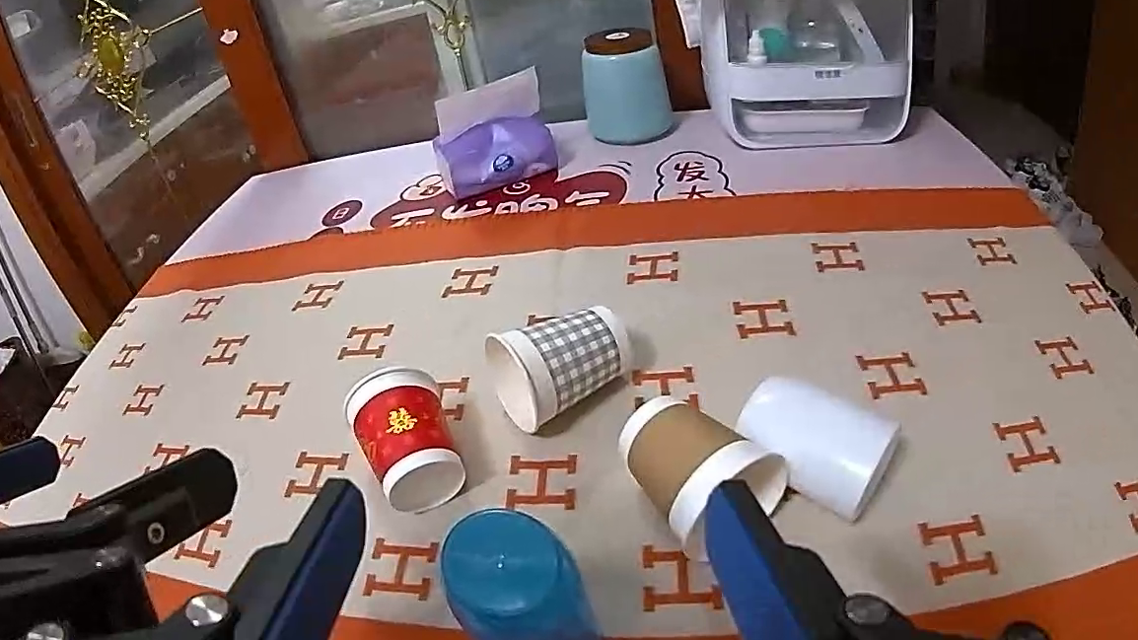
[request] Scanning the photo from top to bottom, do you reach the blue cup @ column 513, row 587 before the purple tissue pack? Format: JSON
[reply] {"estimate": "no"}
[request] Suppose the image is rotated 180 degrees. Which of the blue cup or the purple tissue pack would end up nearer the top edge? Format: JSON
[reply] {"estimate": "the blue cup"}
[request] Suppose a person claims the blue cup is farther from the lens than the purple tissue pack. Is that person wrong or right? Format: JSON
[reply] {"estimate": "wrong"}
